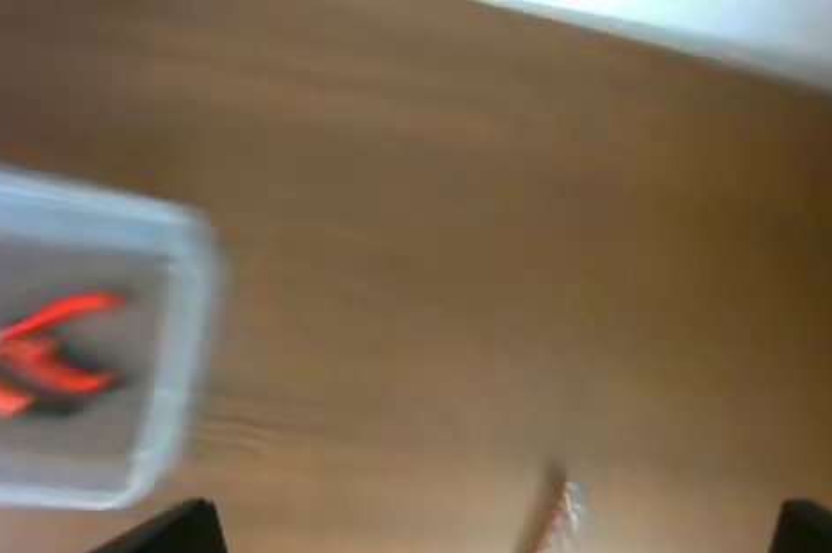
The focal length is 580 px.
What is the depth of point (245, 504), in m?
0.431
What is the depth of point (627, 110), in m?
0.537
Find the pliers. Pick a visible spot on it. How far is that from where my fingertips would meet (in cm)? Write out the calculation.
Where the fingertips would meet: pixel (488, 528), depth ≈ 9.5 cm
Pliers: pixel (20, 374), depth ≈ 41.6 cm
Ahead = object depth - fingertip depth = 41.6 - 9.5 = 32.1 cm
Right of the fingertips ≈ -34.3 cm
Down from the fingertips ≈ 0.7 cm
Total distance = √(ahead² + right² + down²) = √(32.1² + (-34.3)² + 0.7²) = 47.0 cm
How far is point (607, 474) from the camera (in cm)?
48.3
